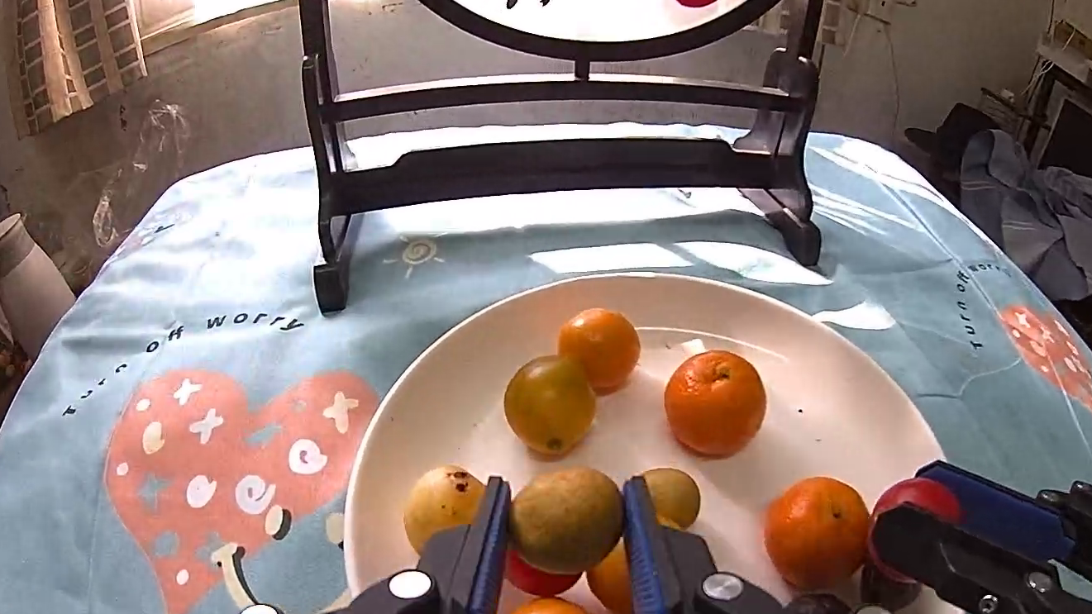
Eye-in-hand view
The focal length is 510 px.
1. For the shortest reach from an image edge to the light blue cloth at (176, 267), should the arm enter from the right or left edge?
left
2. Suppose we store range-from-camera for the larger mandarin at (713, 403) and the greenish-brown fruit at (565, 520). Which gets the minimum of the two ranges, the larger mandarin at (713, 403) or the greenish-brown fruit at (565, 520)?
the greenish-brown fruit
